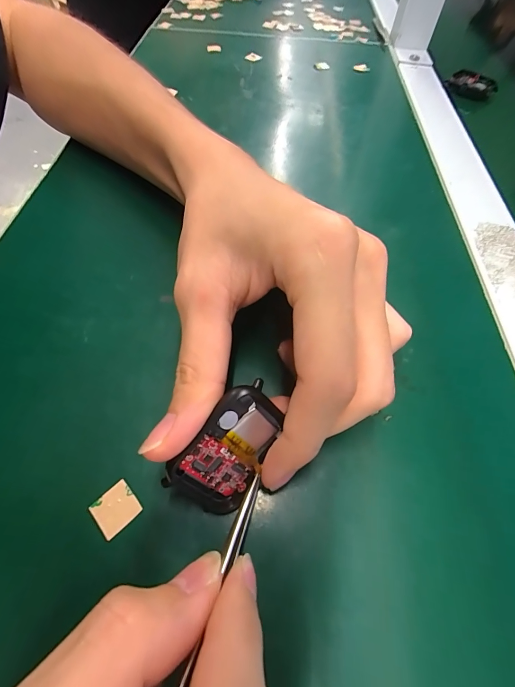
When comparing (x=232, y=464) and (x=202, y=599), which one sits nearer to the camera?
(x=202, y=599)

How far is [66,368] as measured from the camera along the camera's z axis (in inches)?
6.29

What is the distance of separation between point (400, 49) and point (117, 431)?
0.511 metres

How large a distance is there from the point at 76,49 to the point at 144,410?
0.257 meters

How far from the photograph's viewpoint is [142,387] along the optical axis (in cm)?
15.6

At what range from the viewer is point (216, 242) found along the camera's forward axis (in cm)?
12.8

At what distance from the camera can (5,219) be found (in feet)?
4.374

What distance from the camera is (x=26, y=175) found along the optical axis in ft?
4.769

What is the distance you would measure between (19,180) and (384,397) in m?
1.887

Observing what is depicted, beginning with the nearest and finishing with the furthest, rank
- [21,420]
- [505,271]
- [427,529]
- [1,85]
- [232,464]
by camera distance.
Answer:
[232,464] < [21,420] < [427,529] < [505,271] < [1,85]

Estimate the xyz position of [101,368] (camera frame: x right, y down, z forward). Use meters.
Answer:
(-0.077, 0.012, 0.161)

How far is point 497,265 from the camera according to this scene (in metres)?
0.198

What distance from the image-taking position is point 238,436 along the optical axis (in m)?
0.123

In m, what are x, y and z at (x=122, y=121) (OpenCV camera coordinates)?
(-0.081, -0.134, 0.193)

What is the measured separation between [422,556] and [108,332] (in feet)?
0.665

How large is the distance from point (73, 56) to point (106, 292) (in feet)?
0.589

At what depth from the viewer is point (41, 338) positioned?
0.545 ft

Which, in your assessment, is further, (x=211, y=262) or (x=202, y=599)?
(x=211, y=262)

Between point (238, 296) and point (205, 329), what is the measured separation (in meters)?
0.019

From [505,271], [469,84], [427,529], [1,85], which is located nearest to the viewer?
[427,529]

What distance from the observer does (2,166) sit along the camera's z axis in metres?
1.412

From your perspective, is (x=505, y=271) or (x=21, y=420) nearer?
(x=21, y=420)

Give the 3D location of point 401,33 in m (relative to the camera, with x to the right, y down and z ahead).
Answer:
(0.163, -0.352, 0.356)
